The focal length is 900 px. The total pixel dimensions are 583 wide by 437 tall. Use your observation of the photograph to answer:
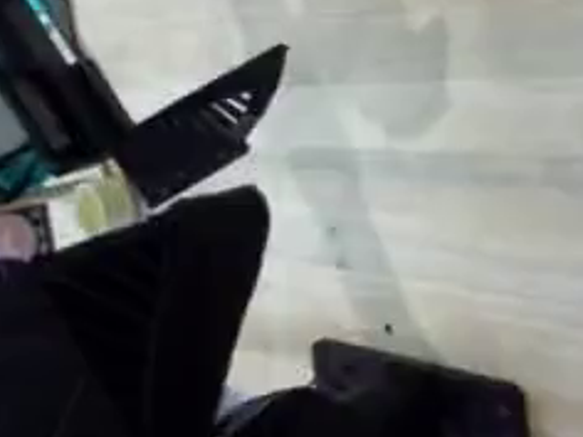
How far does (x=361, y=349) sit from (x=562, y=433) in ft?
0.579

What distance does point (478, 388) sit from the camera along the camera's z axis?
58.9 cm

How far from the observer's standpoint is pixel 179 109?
47.3 centimetres

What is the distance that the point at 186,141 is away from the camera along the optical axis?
0.475 metres

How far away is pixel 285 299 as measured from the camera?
0.756 meters

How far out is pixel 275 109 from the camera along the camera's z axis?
2.300 feet

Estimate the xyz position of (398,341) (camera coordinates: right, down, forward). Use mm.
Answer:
(78, 89, 656)

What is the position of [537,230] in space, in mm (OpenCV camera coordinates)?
(147, 8, 529)

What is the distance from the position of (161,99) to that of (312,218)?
0.210 meters

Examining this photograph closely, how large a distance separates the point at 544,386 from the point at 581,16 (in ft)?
0.768

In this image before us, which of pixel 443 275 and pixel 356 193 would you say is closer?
pixel 443 275

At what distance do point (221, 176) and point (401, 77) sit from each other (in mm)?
241

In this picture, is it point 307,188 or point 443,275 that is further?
point 307,188

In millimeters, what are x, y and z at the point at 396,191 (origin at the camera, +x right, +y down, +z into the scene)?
(72, -18, 618)

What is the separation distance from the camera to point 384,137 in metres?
0.613

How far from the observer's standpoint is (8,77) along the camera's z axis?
0.459 meters

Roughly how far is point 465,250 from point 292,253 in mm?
186

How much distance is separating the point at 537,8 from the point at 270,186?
0.303m

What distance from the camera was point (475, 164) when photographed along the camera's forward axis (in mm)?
553

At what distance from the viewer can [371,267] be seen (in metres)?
0.660
